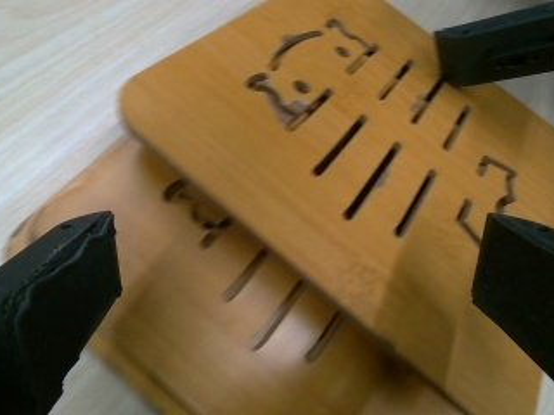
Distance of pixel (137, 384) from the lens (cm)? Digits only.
10.2
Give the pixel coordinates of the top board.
(423, 163)
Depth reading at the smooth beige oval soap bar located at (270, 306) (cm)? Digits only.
No smooth beige oval soap bar in view.
